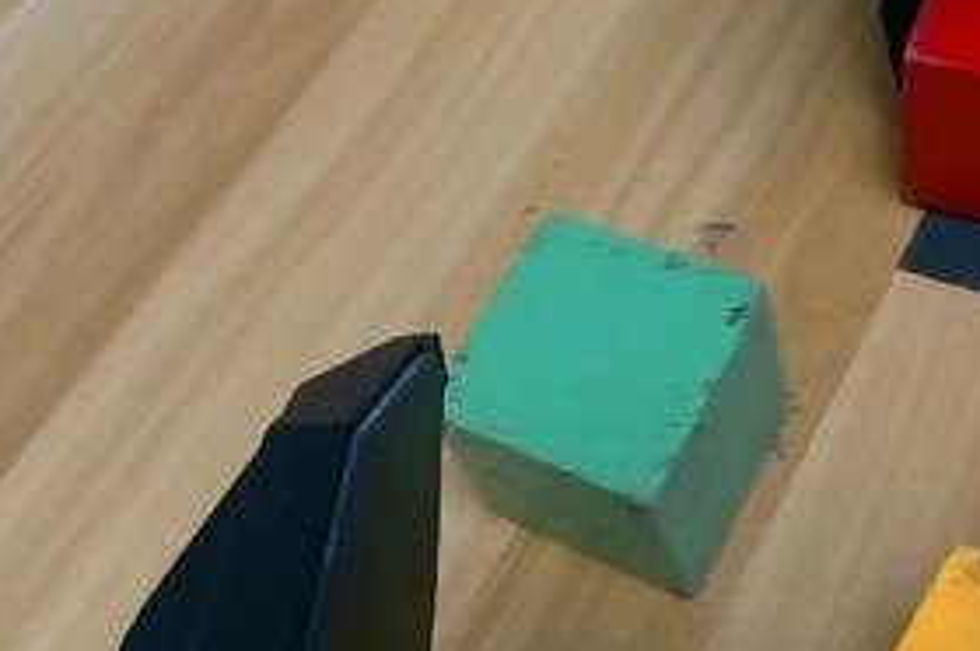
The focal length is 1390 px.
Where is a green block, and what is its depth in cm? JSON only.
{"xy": [614, 390], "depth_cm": 21.1}
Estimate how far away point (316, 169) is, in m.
0.293
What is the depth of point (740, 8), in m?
0.300
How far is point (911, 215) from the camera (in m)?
0.265
